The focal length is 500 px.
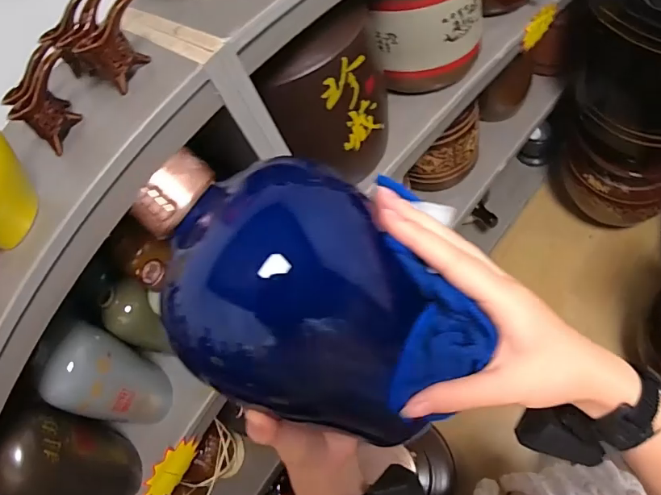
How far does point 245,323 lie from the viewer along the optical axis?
25.3 centimetres

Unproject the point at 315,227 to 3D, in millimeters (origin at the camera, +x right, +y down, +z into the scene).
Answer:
(-8, -10, 262)

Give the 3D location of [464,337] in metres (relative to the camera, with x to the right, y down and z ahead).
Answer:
(0.067, 0.046, 0.242)

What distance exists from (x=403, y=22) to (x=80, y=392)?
71.1 cm

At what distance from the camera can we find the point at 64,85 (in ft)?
1.721

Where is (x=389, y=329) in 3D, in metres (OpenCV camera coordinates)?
(0.033, 0.046, 0.274)

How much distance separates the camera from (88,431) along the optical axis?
2.009 feet

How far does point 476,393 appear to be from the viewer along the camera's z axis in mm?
243

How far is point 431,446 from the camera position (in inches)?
37.57

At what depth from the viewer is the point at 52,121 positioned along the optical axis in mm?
449

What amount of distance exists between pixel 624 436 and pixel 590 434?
0.026 meters

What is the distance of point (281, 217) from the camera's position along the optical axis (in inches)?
10.17

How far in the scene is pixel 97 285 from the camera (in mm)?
687

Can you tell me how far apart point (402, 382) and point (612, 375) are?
123 mm

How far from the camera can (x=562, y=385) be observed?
0.242 metres
